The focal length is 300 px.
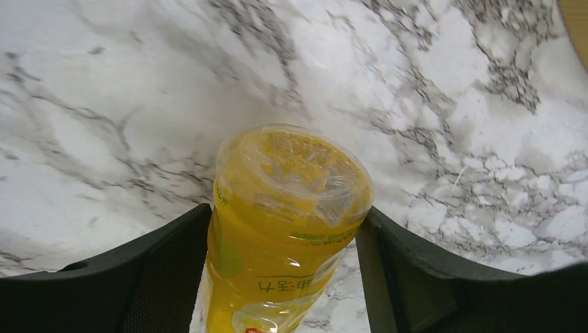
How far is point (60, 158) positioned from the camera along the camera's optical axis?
0.541 feet

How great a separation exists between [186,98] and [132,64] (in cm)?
3.1

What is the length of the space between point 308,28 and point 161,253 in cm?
13.8

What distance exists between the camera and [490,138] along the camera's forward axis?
9.42 inches

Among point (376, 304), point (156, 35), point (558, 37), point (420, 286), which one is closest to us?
point (420, 286)

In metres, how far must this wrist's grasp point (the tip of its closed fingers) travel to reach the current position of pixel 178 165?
0.08

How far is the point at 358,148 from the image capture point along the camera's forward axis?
0.21 metres

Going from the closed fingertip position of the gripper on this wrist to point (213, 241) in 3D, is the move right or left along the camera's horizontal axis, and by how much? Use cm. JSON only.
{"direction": "left", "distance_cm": 2.7}

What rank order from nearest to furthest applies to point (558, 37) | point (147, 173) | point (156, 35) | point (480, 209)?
point (156, 35) < point (147, 173) < point (558, 37) < point (480, 209)

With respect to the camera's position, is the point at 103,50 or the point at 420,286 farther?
the point at 103,50

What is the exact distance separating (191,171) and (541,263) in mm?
405

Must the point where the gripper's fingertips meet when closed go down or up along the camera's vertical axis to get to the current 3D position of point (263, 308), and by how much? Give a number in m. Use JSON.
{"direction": "down", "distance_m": 0.041}

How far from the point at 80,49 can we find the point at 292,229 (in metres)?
0.14

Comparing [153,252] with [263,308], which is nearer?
[153,252]

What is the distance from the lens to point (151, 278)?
0.08 metres

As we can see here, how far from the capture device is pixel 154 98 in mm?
163

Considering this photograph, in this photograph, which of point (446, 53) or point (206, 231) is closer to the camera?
point (206, 231)

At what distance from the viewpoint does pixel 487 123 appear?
0.761ft

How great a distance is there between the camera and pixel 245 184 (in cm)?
11.4

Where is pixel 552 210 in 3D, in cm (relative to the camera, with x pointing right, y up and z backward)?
(26.4, -4.1, -30.7)

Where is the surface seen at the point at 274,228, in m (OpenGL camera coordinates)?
(-0.008, -0.021, -0.109)

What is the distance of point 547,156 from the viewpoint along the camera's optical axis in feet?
0.87

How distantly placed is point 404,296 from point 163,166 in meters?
0.15

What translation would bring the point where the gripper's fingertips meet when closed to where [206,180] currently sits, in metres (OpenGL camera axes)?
(-0.051, 0.012, -0.045)

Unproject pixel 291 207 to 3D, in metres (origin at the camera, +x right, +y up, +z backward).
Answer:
(-0.002, -0.014, -0.111)

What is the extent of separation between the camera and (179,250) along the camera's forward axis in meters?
0.10

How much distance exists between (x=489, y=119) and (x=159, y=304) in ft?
0.82
